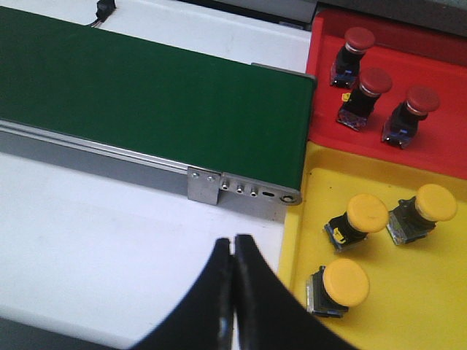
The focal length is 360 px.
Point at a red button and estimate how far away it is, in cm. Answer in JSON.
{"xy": [359, 36], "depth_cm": 45.0}
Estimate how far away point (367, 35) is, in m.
0.452
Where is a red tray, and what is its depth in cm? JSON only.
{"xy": [416, 55], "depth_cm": 55.8}
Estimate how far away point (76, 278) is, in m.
0.345
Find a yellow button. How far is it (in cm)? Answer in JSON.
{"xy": [346, 281], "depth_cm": 29.2}
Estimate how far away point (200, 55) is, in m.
0.417
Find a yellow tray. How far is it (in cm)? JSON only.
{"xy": [414, 309], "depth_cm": 35.9}
